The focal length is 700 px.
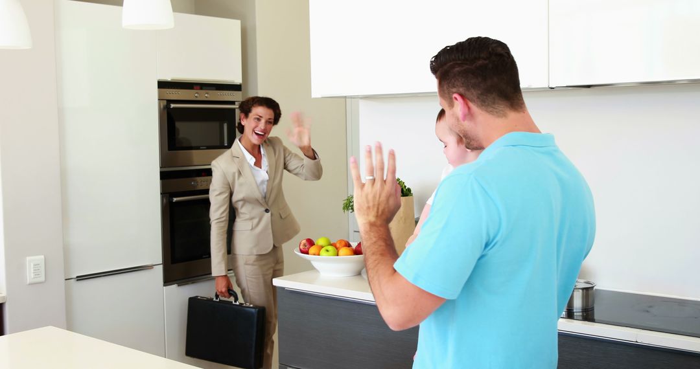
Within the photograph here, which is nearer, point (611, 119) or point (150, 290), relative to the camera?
point (611, 119)

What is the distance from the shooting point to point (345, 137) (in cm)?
530

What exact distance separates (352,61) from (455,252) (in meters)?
1.80

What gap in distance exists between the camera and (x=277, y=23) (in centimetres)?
457

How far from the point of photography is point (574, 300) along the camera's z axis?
226 cm

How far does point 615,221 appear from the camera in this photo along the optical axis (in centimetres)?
265

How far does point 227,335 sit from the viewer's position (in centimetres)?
364

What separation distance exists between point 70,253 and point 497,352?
2.73 meters

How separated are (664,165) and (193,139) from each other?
2.50 m

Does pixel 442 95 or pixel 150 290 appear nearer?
pixel 442 95

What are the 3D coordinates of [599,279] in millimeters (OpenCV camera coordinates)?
(956, 366, 2697)

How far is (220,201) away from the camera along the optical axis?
3709 mm

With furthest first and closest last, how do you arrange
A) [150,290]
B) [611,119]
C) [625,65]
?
[150,290]
[611,119]
[625,65]

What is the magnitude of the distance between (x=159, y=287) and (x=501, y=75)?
9.65 feet

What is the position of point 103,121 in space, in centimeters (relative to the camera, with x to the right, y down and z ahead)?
(-125, -32, 358)

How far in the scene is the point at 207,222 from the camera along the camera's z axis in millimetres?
4086

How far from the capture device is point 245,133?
12.5 feet

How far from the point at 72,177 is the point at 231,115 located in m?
1.04

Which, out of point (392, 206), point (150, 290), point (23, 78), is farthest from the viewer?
point (150, 290)

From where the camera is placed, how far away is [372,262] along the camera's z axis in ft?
4.58

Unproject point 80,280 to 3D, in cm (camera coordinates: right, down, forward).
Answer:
(-135, 48, 354)

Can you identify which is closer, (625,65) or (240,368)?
(625,65)

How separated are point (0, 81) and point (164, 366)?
79.7 inches
